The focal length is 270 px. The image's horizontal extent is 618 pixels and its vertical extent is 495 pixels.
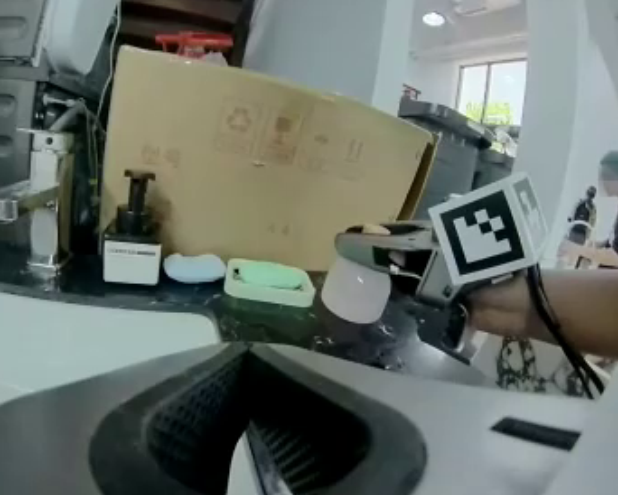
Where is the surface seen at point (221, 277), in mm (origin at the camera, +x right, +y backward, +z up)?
(-118, -360, -43)

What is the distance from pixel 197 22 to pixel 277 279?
6.895 ft

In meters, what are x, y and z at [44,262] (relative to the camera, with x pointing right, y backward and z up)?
(-0.319, -0.240, -0.030)

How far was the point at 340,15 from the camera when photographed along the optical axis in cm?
74.9

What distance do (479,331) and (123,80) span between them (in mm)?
483

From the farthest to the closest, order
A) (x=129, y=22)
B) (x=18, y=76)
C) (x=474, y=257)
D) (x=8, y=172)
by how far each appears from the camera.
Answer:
(x=129, y=22), (x=8, y=172), (x=18, y=76), (x=474, y=257)

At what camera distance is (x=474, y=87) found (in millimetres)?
3481

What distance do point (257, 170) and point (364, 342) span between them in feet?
0.859

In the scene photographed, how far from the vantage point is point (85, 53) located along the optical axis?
45.6 centimetres

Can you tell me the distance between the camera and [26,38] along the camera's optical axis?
27.5 centimetres

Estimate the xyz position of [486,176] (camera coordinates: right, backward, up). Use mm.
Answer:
(912, -1292, 332)

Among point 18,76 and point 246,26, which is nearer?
point 18,76

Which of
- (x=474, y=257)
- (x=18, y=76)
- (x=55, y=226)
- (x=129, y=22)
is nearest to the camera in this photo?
(x=474, y=257)

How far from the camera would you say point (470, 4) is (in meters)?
2.391

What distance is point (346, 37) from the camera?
735 millimetres

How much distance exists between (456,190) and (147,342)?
3.782 feet

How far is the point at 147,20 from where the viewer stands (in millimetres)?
1333

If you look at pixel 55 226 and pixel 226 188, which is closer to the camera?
pixel 55 226

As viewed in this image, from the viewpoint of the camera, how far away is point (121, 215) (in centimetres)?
26.2

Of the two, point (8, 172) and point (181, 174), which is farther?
point (8, 172)

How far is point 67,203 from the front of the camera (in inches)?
9.95

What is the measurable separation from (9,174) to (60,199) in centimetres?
40.4

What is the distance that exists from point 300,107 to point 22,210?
1.113 ft
